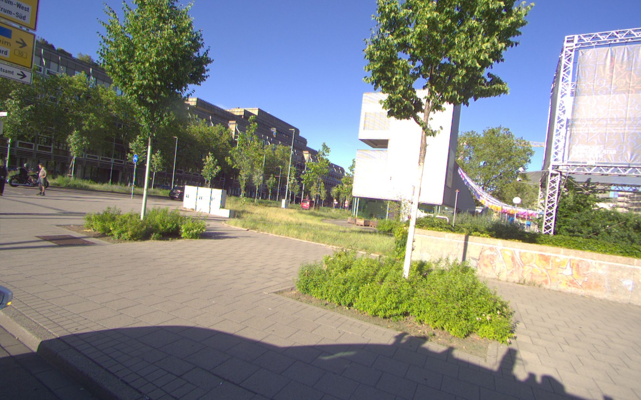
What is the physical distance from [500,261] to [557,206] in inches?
276

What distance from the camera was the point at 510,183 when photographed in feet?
217

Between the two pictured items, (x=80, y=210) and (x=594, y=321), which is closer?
(x=594, y=321)

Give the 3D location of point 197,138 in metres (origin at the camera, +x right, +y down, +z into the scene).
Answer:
(-27.67, -15.06, 73.07)

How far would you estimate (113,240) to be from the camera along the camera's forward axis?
24.4 feet

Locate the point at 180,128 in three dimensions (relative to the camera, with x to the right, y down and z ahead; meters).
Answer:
(-3.91, -2.13, 9.08)

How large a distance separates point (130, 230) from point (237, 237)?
2.99 metres

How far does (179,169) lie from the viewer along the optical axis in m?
79.4

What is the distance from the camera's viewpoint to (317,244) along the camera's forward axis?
33.9 ft

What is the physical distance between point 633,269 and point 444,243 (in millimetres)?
3699

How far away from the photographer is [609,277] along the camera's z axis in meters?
6.92

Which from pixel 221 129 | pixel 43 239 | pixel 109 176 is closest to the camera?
pixel 43 239

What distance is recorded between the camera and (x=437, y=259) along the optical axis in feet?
28.3

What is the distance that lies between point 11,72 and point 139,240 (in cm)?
628

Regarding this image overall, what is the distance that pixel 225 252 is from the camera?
7395 mm

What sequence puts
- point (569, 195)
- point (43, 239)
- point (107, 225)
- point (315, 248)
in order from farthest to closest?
point (569, 195) > point (315, 248) > point (107, 225) > point (43, 239)

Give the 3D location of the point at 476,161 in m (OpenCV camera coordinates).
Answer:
(32.05, -9.45, 68.10)

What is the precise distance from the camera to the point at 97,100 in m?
52.7

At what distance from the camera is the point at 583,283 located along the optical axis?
23.5ft

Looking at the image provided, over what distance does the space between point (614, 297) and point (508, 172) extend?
65.1 metres

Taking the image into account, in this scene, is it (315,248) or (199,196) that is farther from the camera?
(199,196)

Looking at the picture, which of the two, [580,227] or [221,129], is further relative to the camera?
[221,129]

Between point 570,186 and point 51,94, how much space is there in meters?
63.1
